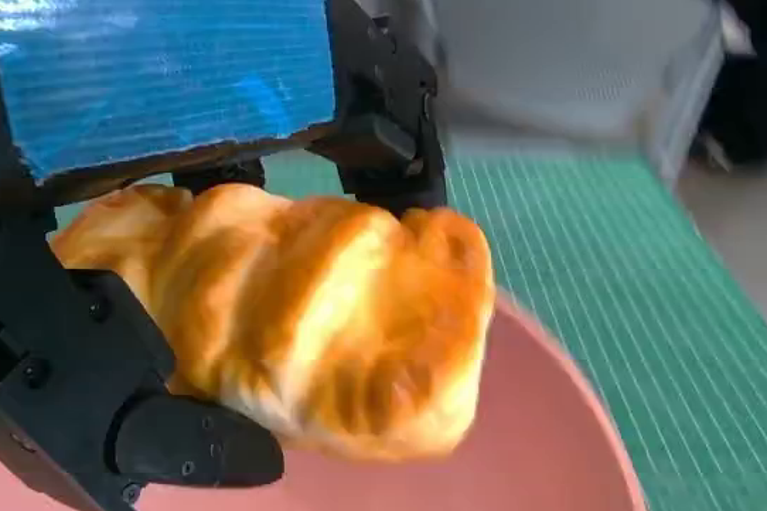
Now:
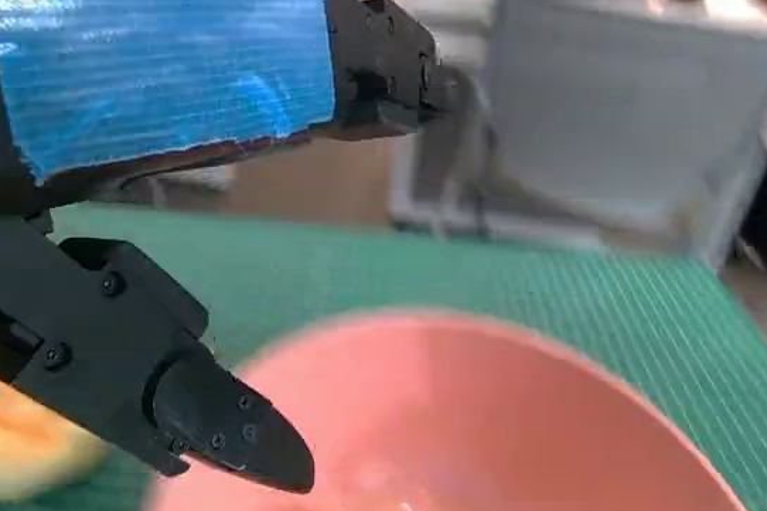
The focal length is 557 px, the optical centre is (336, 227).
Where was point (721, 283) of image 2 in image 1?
[659, 181]
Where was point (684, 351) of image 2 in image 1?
[615, 257]
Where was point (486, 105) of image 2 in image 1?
[430, 19]
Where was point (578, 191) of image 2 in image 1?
[533, 101]
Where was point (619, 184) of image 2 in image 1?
[574, 89]
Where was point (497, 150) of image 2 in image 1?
[447, 64]
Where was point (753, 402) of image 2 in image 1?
[684, 304]
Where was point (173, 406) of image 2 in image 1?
on the gripper
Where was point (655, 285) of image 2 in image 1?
[589, 189]
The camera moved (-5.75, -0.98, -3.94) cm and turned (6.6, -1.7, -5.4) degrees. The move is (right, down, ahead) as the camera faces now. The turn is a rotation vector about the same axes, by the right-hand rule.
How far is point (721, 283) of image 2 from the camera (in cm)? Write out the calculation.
In image 1: (659, 181)
Lens distortion: small
Corrected for the turn = (659, 181) rotated by (-6.6, 1.7, 5.4) degrees = (681, 277)
Parallax in x = 681 - 721 = -40 px
Pixels from centre = 681 - 336 = 345 px
Depth = (focal length * move right - pixels from centre * move ahead) / parallax = (557 * (-5.75) - 345 * (-3.94)) / (-40) = (-3202.75 - (-1359.3)) / (-40) = -1843.45 / (-40) = 46.1 cm
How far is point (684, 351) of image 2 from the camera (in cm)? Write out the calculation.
In image 1: (615, 257)
Lens distortion: small
Corrected for the turn = (615, 257) rotated by (-6.6, 1.7, 5.4) degrees = (633, 351)
Parallax in x = 633 - 684 = -51 px
Pixels from centre = 633 - 336 = 297 px
Depth = (focal length * move right - pixels from centre * move ahead) / parallax = (557 * (-5.75) - 297 * (-3.94)) / (-51) = (-3202.75 - (-1170.18)) / (-51) = -2032.57 / (-51) = 39.9 cm
